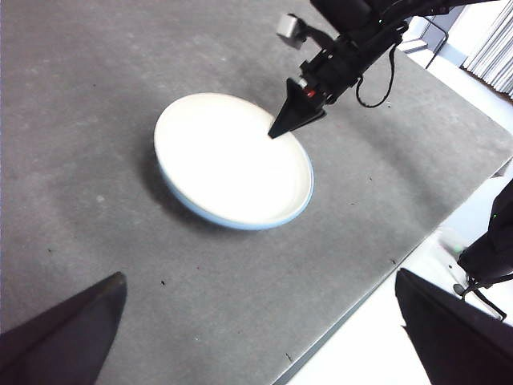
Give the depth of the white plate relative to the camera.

48.8 cm.

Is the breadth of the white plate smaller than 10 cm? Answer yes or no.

No.

